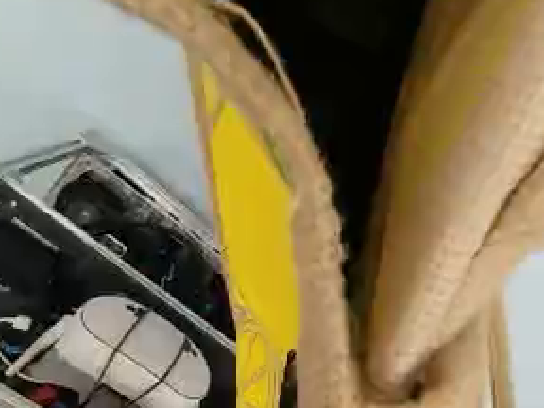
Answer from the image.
What's the depth to pixel (123,51)?
Answer:
826 millimetres
Is pixel (543,356) more distant from the camera than 500 millimetres?
Answer:
yes
What's the extra depth of pixel (159,170) beyond pixel (53,276)?
Answer:
312 millimetres
Compute the norm of the vector from pixel (31,378) to pixel (53,276).
Answer:
120 millimetres
